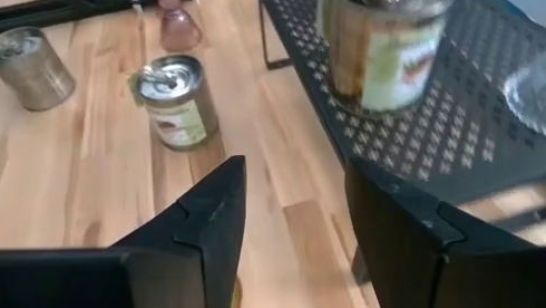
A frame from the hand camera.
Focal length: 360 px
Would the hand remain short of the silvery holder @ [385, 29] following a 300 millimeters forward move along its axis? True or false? False.
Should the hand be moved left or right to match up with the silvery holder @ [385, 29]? Right.
